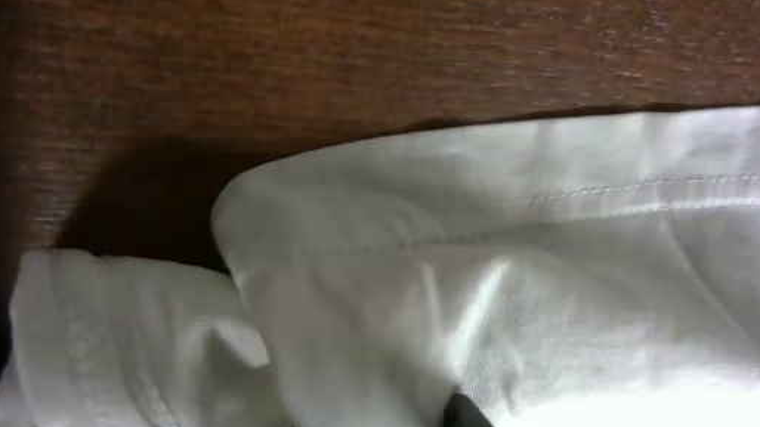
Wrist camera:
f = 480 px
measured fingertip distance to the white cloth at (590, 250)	0.06 metres.
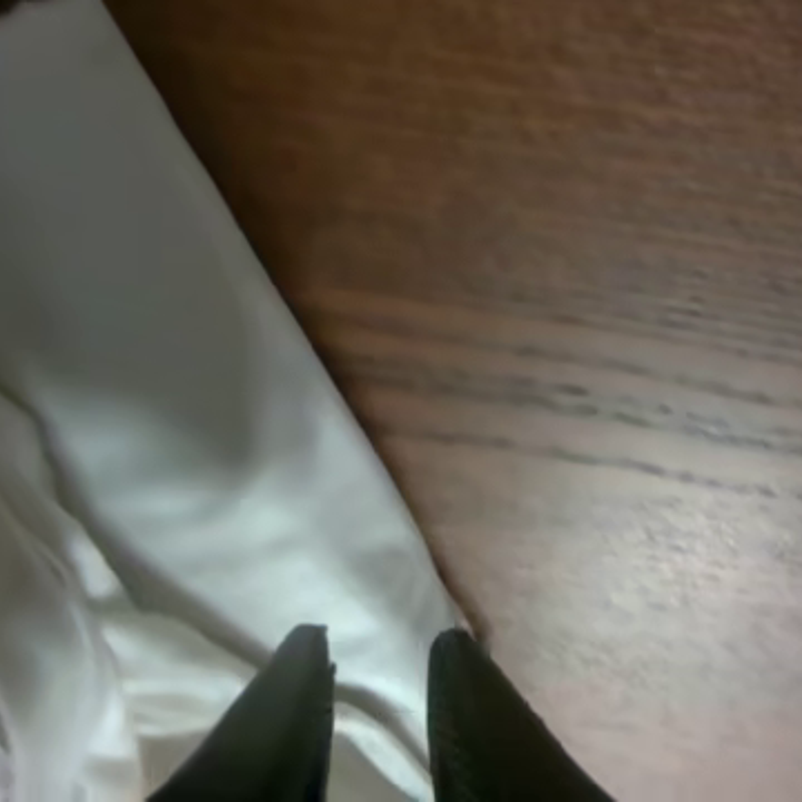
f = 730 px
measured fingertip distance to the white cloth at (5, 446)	0.09 metres.
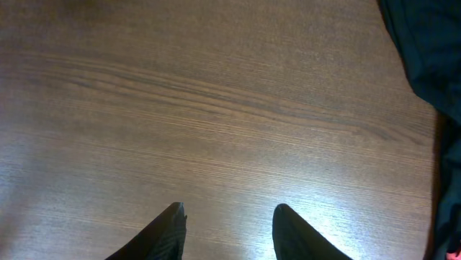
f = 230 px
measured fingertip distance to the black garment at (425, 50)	0.36 metres.
